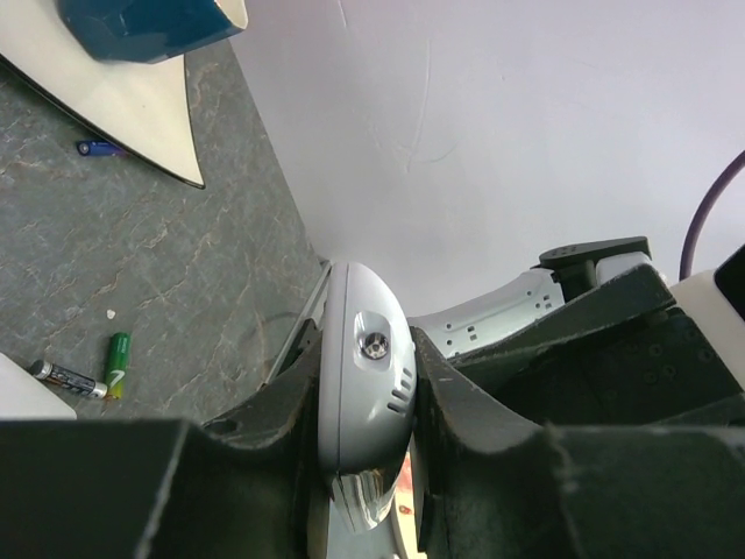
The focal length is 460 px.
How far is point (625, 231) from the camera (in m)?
0.777
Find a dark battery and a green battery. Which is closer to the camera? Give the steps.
Dark battery: at (42, 369), depth ≈ 23.5 cm
Green battery: at (120, 346), depth ≈ 29.1 cm
Depths: 23.5 < 29.1
Closer: dark battery
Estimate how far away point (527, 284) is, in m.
0.543
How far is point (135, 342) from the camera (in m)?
0.315
